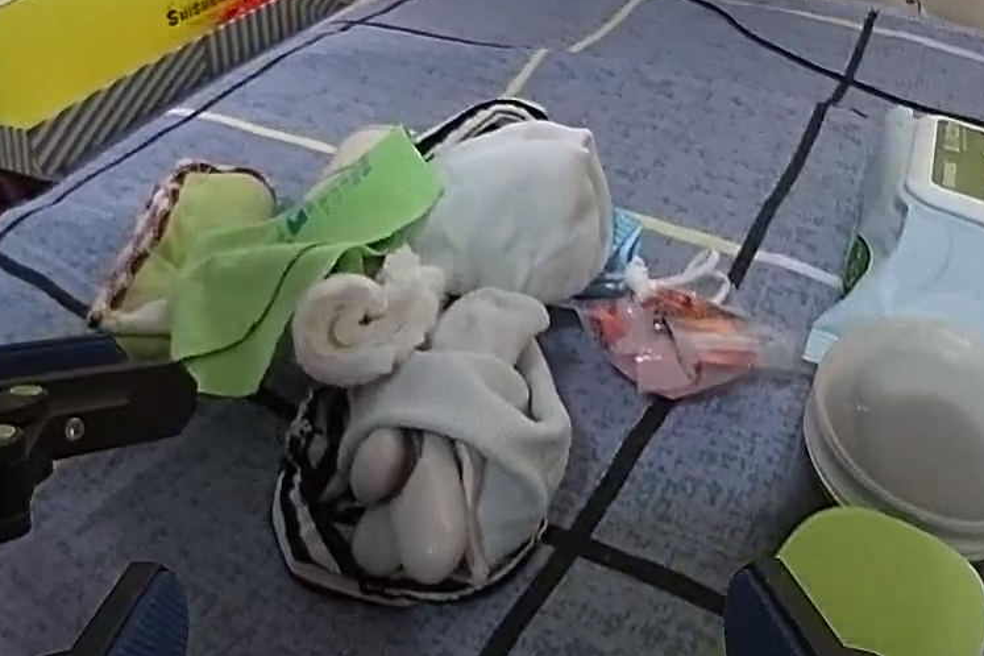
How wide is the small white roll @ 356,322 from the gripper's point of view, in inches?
1.1
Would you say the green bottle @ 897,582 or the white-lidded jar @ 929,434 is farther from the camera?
white-lidded jar
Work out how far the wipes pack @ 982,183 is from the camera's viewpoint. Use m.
0.220
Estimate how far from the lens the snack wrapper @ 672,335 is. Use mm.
239
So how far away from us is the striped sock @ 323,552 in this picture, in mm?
206
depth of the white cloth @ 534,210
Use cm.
23.4
